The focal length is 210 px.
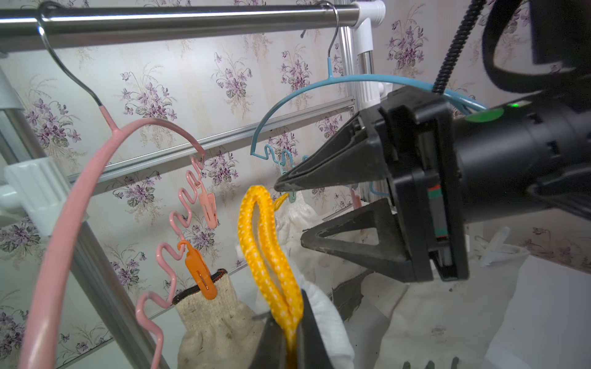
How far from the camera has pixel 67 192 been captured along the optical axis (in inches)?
6.34

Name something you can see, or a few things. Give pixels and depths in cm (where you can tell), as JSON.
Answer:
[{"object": "white glove", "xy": [322, 307]}, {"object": "orange clip", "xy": [199, 275], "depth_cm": 23.9}]

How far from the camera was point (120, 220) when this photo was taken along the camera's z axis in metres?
0.543

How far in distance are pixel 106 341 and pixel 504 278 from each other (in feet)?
2.804

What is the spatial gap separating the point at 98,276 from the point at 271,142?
0.586 metres

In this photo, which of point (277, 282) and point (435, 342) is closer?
point (277, 282)

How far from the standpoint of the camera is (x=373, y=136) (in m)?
0.104

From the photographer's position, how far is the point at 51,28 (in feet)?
0.461

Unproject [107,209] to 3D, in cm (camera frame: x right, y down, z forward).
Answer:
(-46.8, 6.7, 52.6)

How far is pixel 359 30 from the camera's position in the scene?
27.7 centimetres

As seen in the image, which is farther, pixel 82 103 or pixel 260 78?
pixel 260 78

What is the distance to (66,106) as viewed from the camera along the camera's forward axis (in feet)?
1.500

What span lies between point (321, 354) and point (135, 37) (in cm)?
23.5

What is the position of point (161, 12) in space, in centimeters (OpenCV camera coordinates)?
(-10.8, -13.2, 17.2)

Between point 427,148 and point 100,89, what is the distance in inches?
26.36

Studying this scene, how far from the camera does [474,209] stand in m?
0.103

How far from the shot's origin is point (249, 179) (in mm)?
701

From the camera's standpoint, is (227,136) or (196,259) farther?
(227,136)
